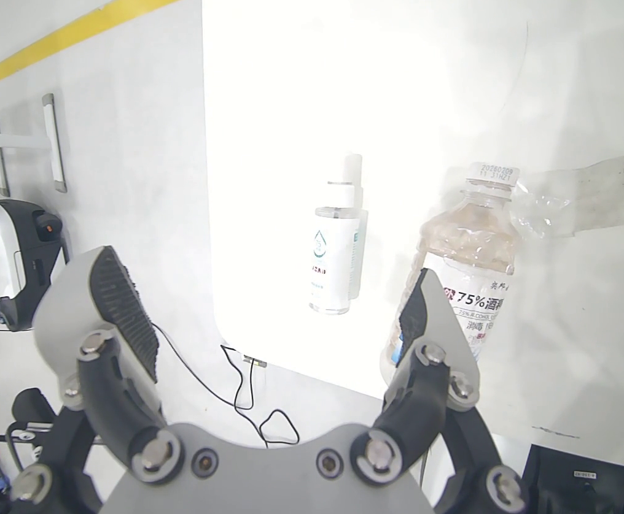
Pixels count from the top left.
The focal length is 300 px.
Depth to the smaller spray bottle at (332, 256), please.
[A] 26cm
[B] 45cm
[A] 26cm
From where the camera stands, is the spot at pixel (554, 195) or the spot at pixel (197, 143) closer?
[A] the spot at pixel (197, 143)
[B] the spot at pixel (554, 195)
[B] the spot at pixel (554, 195)
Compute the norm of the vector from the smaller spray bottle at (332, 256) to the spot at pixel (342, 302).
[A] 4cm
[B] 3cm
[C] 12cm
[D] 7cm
[A] 4cm
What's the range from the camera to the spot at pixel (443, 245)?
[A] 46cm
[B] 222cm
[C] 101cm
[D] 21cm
[D] 21cm
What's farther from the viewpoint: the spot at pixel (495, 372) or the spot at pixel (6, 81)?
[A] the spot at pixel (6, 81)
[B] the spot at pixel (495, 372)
[A] the spot at pixel (6, 81)
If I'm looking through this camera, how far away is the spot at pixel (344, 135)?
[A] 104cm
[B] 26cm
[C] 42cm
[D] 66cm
[B] 26cm
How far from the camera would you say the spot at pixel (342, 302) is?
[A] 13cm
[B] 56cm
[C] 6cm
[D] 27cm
[D] 27cm
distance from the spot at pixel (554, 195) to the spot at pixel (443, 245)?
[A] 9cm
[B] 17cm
[A] 9cm
